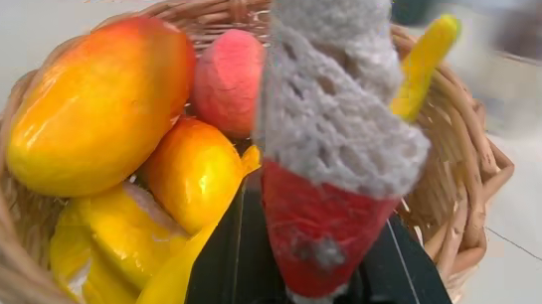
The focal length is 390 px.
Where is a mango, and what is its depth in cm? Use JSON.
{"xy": [97, 116], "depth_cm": 14.9}
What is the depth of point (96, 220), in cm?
16.0
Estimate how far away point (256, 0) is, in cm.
24.1
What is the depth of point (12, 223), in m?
0.135
